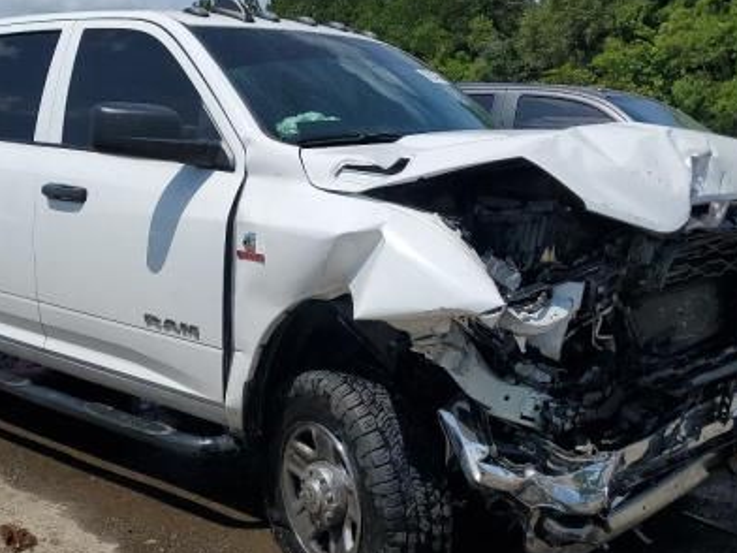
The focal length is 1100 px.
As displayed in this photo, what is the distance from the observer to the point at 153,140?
393 cm

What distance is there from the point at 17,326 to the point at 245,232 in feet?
5.51

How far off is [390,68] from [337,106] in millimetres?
689

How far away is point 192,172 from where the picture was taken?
413 centimetres

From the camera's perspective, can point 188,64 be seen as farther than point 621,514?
Yes

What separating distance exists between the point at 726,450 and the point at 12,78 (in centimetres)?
355

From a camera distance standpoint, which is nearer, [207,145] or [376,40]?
[207,145]

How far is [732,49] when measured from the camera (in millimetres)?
30827

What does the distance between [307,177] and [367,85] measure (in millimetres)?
1020

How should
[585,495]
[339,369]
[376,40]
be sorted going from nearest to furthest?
1. [585,495]
2. [339,369]
3. [376,40]

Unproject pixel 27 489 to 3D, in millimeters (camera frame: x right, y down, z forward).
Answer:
(-1573, 984, 4941)

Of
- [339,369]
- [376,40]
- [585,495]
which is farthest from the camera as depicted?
[376,40]

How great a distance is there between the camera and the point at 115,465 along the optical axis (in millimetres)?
5296

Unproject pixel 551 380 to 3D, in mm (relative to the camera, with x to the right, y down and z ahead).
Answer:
(544, 312, 3322)

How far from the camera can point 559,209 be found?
3.47m

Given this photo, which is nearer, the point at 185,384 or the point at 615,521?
the point at 615,521

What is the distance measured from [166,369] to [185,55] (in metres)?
1.25

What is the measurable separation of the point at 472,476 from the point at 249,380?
1036mm

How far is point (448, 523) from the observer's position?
365 centimetres

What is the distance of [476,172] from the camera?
3.56m

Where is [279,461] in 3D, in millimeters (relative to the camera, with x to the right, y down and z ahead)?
(-332, 689, 4059)

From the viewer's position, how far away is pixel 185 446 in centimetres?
413

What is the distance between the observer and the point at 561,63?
129 feet
